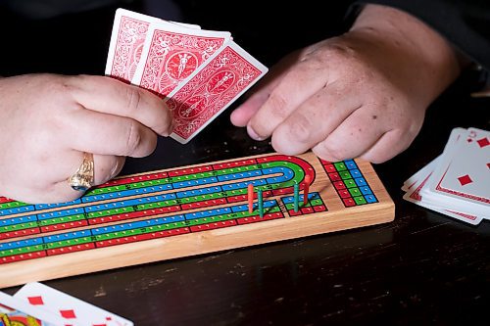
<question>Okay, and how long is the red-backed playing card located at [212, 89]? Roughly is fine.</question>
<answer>8 cm.</answer>
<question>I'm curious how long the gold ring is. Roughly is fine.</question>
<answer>3 cm.</answer>
